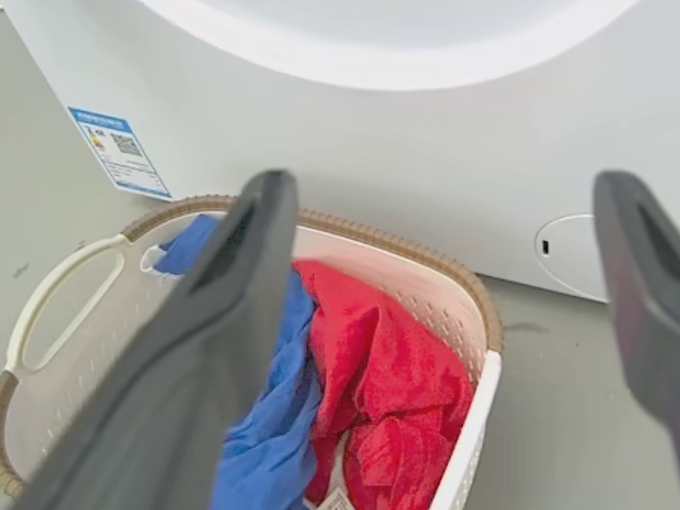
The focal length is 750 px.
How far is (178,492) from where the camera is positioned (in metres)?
0.077

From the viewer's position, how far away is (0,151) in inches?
36.35

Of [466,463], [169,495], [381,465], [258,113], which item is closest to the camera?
[169,495]

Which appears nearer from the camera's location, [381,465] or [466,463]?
[466,463]

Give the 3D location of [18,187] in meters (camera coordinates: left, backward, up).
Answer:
(0.355, -0.876, 0.079)

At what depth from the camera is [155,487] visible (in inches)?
2.94

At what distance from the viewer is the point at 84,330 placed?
0.563 meters

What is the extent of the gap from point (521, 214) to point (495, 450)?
17.8cm

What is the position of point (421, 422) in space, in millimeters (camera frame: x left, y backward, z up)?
(-53, -500, -107)

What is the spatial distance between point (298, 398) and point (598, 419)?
9.16 inches

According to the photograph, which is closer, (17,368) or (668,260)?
(668,260)

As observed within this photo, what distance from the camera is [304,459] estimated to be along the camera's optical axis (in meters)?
0.493

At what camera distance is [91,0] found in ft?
1.829

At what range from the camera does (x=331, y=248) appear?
556mm

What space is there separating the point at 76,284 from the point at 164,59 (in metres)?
0.176

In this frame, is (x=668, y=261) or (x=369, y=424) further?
(x=369, y=424)

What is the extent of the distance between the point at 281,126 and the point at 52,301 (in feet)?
0.656

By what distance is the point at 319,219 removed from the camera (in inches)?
21.62

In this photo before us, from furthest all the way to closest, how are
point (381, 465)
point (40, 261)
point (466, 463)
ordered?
1. point (40, 261)
2. point (381, 465)
3. point (466, 463)

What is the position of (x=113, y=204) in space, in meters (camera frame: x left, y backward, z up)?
(0.239, -0.826, 0.057)

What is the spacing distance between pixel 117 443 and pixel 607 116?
0.417m

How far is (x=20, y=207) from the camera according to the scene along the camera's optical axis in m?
0.856

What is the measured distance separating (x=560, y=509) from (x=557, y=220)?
20.4cm
